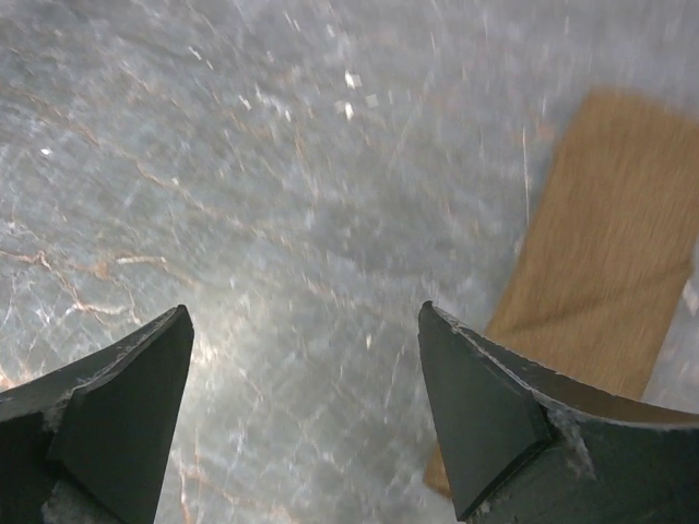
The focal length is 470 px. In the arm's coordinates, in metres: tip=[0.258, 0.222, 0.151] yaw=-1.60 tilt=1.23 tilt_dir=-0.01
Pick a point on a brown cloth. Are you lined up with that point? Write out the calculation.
Brown cloth: at (602, 272)
Where the gripper would land if lowered vertically: (318, 369)
Error right in the picture ≈ 0.158 m
Error up in the picture ≈ 0.048 m
Picture right, in the arm's axes = (cos(yaw), sin(yaw)) = (cos(-1.60), sin(-1.60)) = (-0.029, -1.000)
Picture up, in the arm's axes = (-sin(yaw), cos(yaw)) = (1.000, -0.029)
Move = error right × picture right + error up × picture up = 0.158 × (-0.029, -1.000) + 0.048 × (1.000, -0.029) = (0.043, -0.159) m
Target = tip + move = (0.258, 0.222) + (0.043, -0.159) = (0.301, 0.063) m
Distance to move = √(0.043² + (-0.159)²) = 0.165 m
Lined up (within 0.02 m)? 0.165 ≥ 0.02, so no
